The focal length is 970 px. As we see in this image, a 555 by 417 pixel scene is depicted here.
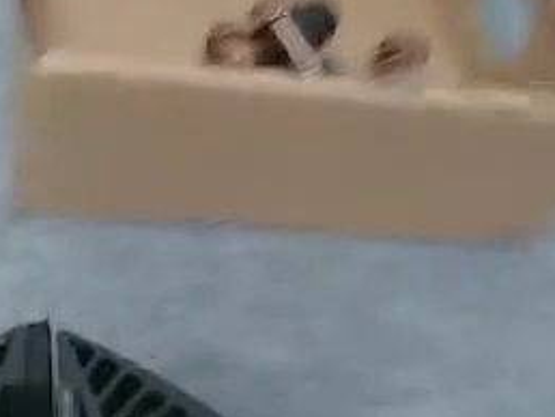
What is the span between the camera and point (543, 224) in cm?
36.2

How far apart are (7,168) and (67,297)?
0.055 metres

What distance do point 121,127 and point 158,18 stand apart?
0.109 metres

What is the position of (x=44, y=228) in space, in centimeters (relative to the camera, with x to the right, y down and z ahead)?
(-7.5, 0.7, 30.5)

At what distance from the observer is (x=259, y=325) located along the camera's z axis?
30.6cm

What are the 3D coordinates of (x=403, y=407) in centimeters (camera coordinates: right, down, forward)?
(3.7, 5.9, 30.2)

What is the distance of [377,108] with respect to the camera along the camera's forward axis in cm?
30.0

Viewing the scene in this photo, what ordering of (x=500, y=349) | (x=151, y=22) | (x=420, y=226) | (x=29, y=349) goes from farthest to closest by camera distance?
(x=151, y=22), (x=420, y=226), (x=500, y=349), (x=29, y=349)

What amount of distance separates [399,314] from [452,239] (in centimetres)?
4.3

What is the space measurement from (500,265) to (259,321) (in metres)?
0.093

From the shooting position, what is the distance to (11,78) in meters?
0.344

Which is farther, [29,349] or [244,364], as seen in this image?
[244,364]

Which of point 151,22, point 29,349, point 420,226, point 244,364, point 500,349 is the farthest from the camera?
point 151,22

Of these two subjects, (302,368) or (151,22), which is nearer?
(302,368)

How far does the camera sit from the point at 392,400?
302 mm

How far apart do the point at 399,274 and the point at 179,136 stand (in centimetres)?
9.1

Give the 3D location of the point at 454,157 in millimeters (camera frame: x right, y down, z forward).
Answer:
(56, -16, 325)

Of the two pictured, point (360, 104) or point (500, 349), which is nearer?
point (360, 104)

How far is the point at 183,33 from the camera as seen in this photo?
382mm

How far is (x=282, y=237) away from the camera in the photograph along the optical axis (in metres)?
0.333

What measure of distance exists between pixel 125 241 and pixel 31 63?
71mm

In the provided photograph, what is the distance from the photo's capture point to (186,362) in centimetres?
28.9

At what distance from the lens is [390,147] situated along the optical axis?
0.315 meters
